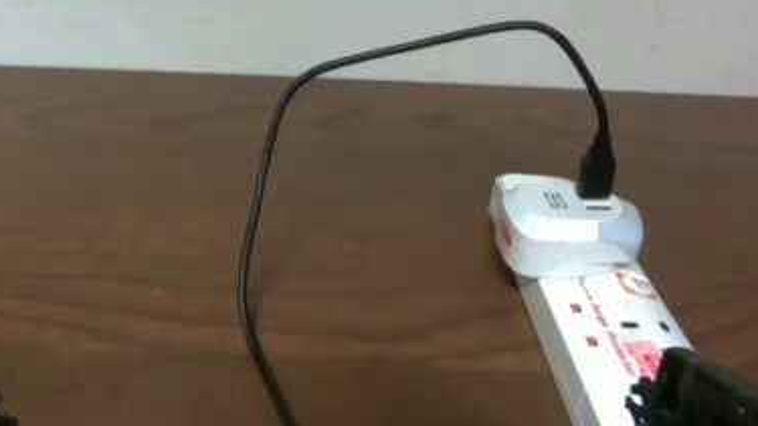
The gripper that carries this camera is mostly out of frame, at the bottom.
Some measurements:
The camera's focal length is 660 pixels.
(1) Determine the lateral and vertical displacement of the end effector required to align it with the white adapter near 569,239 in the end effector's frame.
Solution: It's 13 cm right and 9 cm down in the gripper's frame.
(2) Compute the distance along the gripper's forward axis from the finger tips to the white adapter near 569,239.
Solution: Roughly 21 cm.
